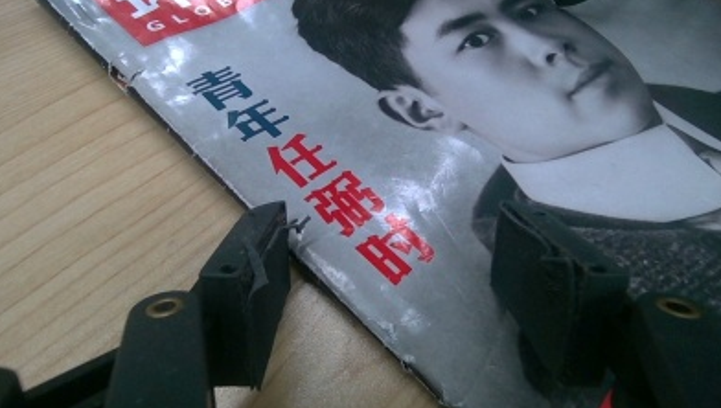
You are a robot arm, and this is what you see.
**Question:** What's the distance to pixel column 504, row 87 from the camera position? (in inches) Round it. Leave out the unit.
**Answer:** 5

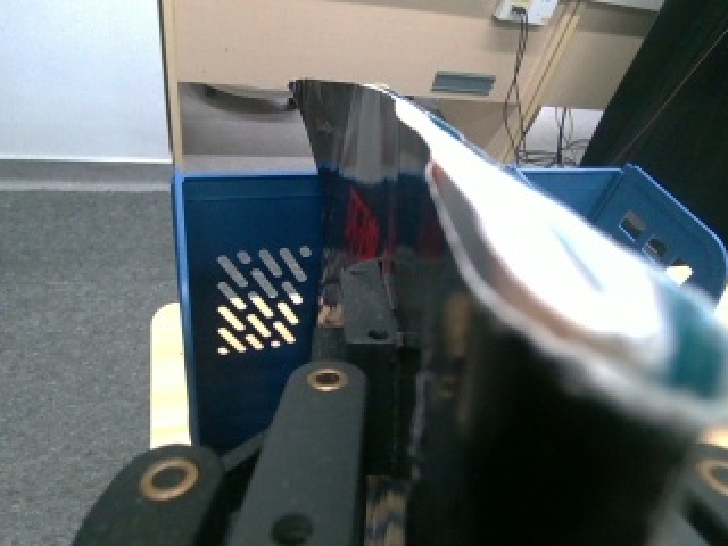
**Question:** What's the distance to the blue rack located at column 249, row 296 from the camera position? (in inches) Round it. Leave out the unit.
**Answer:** 11

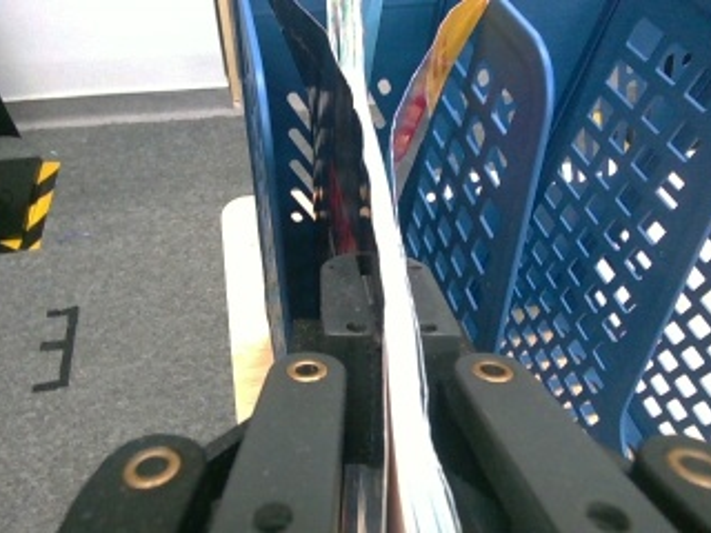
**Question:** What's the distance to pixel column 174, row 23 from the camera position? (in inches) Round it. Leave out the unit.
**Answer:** 53

